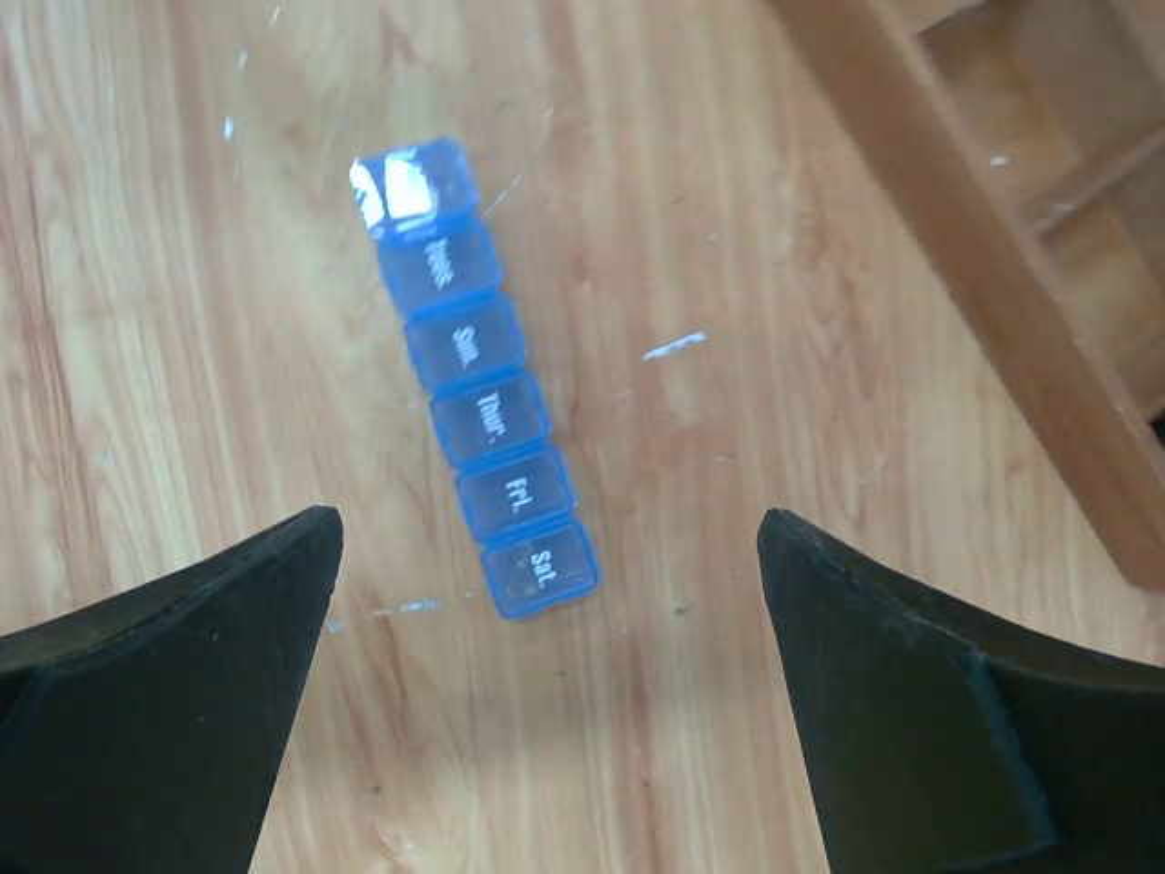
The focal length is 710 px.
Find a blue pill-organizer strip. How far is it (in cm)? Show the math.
Location: (414, 190)
Opposite edges: (401, 148), (553, 604)
Size in pixels = √((553 - 401)² + (604 - 148)²) = 481 px
Physical size ≈ 17.0 cm
Depth = focal length · physical size / size in pixels = 710 · 17.0 / 481 = 25.1 cm
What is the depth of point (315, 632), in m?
0.14
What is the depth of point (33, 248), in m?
0.25
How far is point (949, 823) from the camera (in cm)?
7.5
